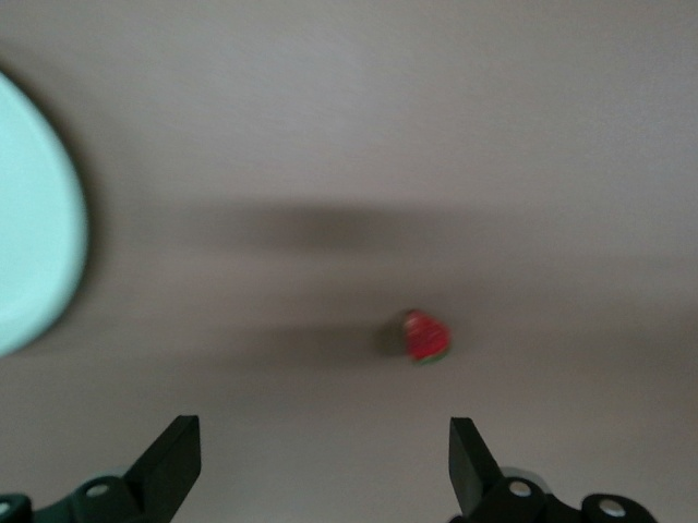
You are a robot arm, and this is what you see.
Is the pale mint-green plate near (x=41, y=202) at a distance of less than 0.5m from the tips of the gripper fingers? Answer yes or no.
Yes

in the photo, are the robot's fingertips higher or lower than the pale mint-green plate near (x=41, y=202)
Lower

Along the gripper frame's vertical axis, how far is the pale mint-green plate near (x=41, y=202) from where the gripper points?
Up 0.093m

